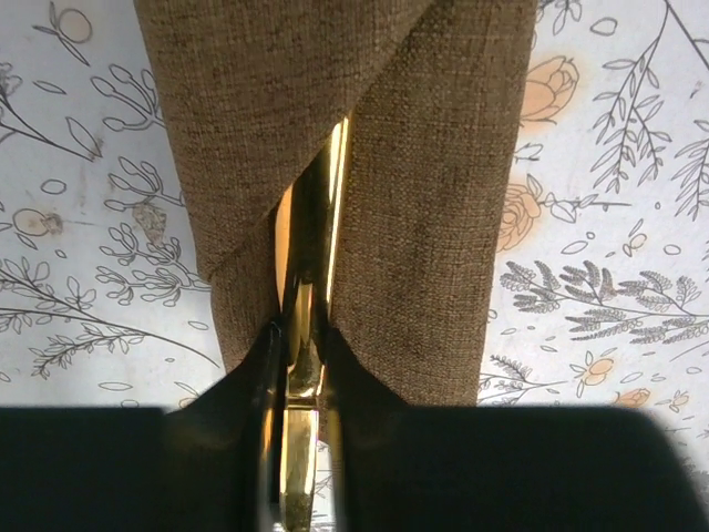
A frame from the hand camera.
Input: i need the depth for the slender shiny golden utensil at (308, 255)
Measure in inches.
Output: About 4.6in.
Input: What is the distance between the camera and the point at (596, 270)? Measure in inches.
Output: About 7.0in.
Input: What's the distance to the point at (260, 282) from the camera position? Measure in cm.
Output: About 12.3cm.
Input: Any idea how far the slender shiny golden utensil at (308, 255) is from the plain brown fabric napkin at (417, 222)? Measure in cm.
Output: About 2.9cm.
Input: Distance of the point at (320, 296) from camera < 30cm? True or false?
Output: True.
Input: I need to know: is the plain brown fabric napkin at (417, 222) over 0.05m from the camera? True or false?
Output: True.
